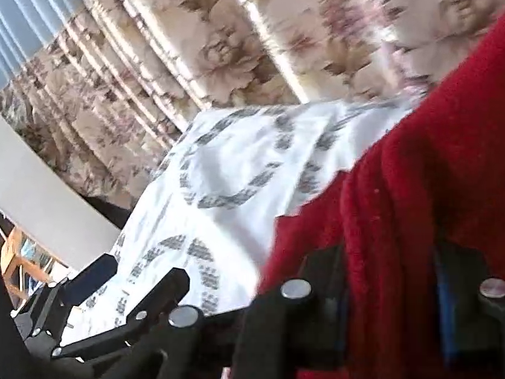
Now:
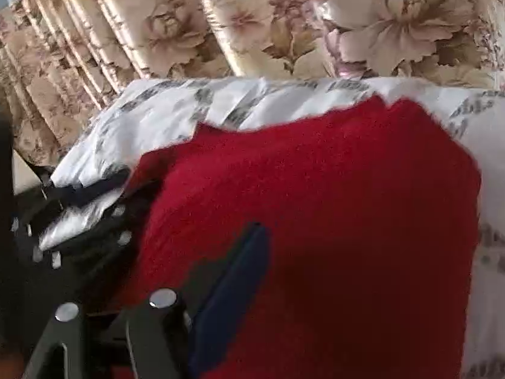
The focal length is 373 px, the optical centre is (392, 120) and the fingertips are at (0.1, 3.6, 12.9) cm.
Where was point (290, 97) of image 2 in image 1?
[374, 118]
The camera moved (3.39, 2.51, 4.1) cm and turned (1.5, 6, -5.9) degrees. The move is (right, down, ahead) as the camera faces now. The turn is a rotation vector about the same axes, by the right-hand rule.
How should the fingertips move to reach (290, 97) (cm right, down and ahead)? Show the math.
In image 1: (374, 118)
Lens distortion: too large to triangulate
Estimated depth ≈ 32.3 cm
Right of the camera ≈ -9.0 cm
Down from the camera ≈ -2.1 cm
From the fingertips = (right, down, depth) - fingertips = (-9.0, -2.1, 32.3) - (0.1, 3.6, 12.9) = (-9.1, -5.7, 19.4) cm
Between the fingers? no
